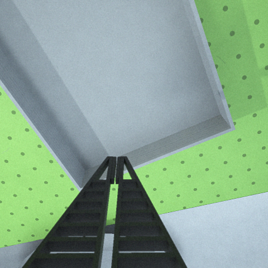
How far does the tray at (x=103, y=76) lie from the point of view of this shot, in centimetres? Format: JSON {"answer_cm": 22.2}
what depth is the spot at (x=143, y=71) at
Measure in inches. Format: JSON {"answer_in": 8.7}
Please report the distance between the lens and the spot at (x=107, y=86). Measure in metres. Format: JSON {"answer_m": 0.227}
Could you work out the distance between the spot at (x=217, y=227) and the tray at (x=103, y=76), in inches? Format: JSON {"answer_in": 9.0}
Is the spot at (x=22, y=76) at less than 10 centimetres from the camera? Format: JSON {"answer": false}
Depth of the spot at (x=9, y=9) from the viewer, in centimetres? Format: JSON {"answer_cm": 19.7}
